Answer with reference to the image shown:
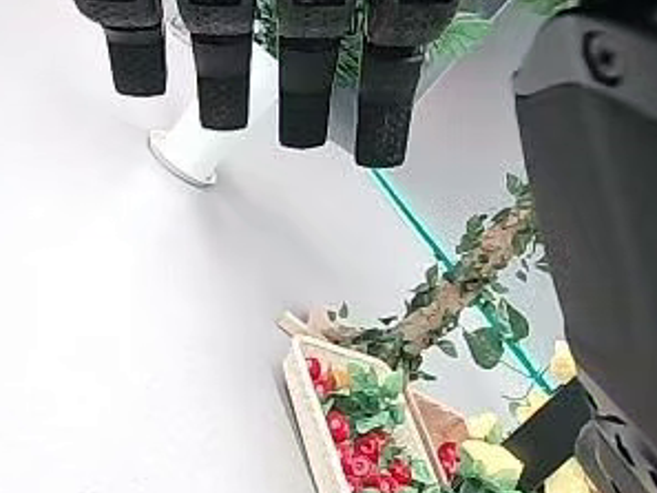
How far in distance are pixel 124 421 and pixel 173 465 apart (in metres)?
0.098

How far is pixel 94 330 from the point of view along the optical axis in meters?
1.117

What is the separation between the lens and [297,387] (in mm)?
1382

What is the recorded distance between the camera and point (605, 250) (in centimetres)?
7.7

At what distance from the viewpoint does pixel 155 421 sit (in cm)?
106.4

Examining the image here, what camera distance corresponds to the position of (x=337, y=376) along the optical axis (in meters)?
1.459

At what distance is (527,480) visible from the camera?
38.5 cm

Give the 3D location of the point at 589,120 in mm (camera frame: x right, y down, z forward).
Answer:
(26, -13, 69)

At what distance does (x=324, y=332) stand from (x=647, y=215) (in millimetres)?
1670

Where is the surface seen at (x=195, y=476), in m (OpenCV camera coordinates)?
(-0.203, 0.345, 1.039)

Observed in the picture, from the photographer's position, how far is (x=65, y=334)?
3.453 ft

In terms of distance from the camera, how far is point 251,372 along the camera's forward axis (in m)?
1.378

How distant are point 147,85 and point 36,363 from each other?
91.7cm

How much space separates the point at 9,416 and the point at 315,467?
585 millimetres

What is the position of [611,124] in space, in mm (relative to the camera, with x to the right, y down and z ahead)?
(27, -12, 67)

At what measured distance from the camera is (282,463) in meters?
1.233
